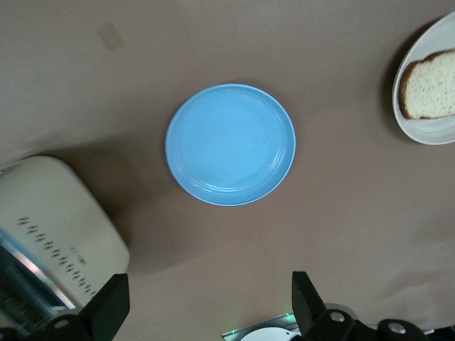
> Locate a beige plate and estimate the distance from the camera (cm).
419,131, 45.0cm
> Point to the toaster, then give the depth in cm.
50,235, 33.1cm
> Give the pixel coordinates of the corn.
I can't find the corn in this picture.
